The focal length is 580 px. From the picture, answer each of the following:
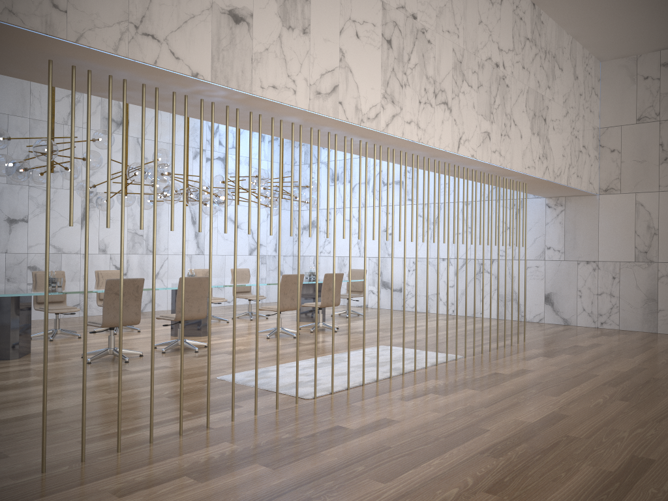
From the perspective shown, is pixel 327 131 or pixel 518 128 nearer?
pixel 327 131

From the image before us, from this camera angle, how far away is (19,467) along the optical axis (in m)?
3.50

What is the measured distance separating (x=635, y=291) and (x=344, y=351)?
19.5 feet

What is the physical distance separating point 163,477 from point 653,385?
16.5ft

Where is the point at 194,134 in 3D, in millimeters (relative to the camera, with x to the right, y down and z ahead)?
(-3254, -2706, 13517)

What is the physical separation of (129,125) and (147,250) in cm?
267

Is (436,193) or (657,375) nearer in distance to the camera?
(657,375)

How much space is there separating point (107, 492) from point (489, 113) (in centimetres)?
607

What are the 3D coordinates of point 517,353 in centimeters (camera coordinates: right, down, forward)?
(249, 140, 784)

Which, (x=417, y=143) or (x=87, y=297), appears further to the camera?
(x=417, y=143)

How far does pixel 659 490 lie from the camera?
3.30m

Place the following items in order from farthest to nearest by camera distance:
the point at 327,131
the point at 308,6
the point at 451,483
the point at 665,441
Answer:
the point at 327,131
the point at 308,6
the point at 665,441
the point at 451,483

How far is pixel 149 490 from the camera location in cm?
320

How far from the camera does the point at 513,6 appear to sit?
783 centimetres

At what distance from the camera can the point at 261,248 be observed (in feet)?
49.6

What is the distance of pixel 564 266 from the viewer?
1125 centimetres

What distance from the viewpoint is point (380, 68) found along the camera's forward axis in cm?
552

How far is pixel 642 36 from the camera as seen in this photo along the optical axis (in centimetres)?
962

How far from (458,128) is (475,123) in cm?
43

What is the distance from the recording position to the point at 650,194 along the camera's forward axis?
405 inches

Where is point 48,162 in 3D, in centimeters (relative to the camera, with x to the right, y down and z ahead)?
(-169, -52, 343)

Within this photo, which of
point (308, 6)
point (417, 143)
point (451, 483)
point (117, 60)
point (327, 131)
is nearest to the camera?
point (451, 483)

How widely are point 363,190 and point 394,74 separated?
8777 mm
